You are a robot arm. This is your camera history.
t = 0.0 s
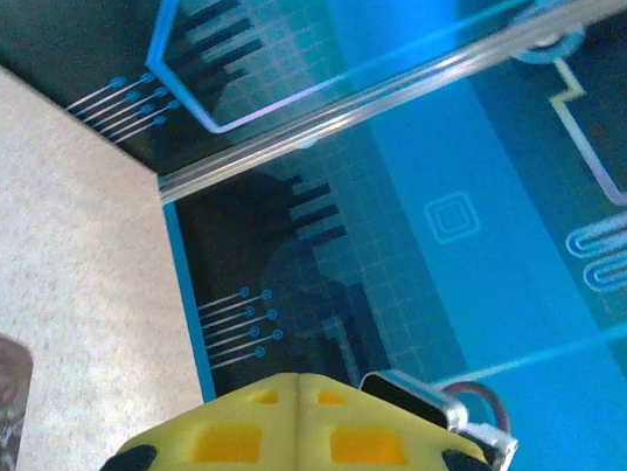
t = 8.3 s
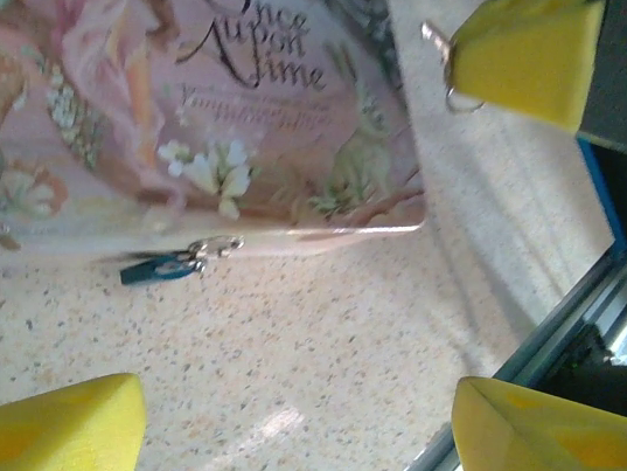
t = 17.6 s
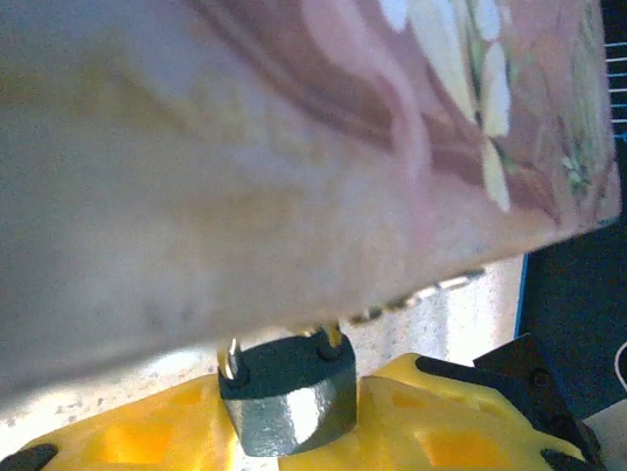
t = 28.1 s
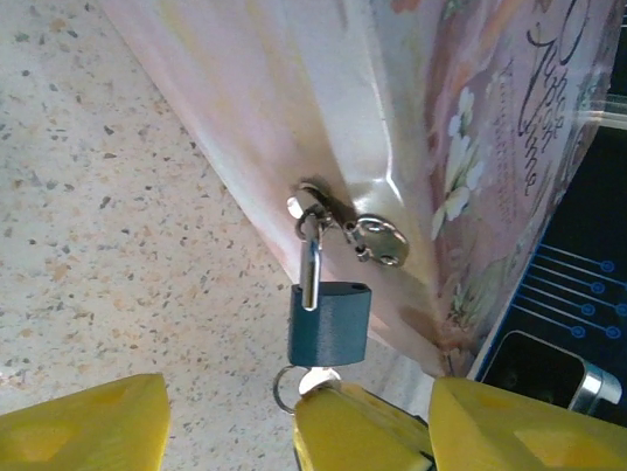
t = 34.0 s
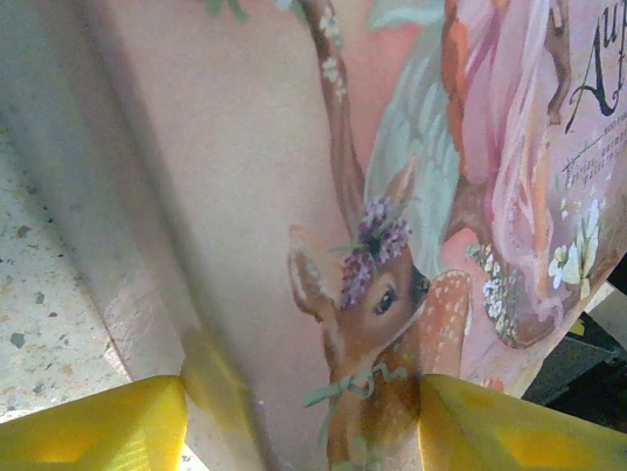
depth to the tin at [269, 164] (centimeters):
5.3
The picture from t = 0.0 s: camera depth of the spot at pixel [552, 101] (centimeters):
77.3
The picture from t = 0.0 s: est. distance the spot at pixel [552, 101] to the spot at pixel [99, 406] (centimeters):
81.1
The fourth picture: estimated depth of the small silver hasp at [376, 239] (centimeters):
11.9
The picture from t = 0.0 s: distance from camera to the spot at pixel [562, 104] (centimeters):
76.8
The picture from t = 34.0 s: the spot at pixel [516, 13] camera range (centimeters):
8.3
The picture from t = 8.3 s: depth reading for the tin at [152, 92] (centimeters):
16.2
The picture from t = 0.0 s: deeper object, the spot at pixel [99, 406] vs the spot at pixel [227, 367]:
spot at pixel [227, 367]
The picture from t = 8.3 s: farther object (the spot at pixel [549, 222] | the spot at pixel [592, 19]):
spot at pixel [549, 222]
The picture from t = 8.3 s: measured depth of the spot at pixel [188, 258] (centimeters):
18.4
